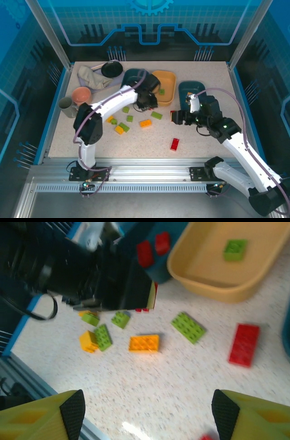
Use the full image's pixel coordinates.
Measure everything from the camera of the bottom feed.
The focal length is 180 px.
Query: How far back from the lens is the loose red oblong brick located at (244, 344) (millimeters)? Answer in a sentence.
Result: I'd say 261 mm.
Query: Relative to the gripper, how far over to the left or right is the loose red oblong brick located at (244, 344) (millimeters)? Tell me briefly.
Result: Looks like 145 mm to the right.
